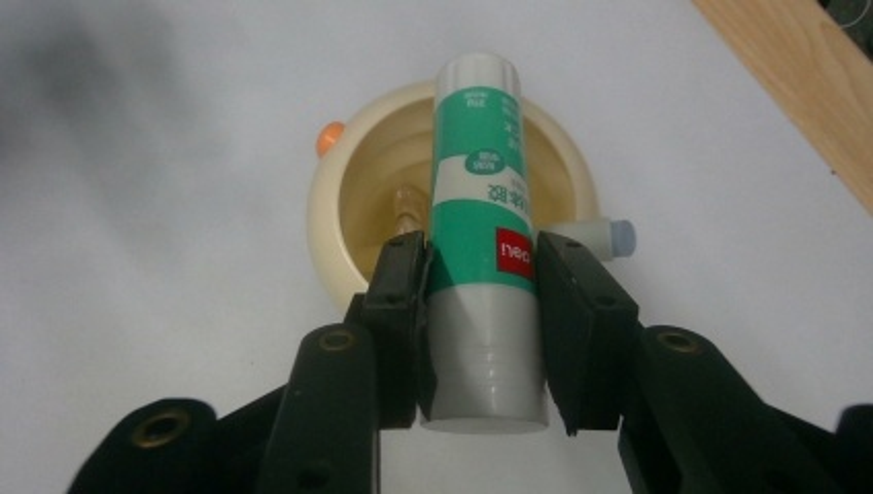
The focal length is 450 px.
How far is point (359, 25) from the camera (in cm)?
26.8
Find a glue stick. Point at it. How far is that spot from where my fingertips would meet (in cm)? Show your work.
Where the fingertips would meet: pixel (471, 272), depth ≈ 11.2 cm
Glue stick: pixel (482, 326), depth ≈ 7.8 cm
Forward = object depth − fingertip depth = 7.8 − 11.2 = -3.4 cm
Right of the fingertips ≈ -0.1 cm
Down from the fingertips ≈ 0.7 cm
Distance = √(forward² + right² + down²) = √((-3.4)² + (-0.1)² + 0.7²) = 3.5 cm
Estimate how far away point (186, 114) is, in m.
0.253
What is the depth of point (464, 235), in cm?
8.5
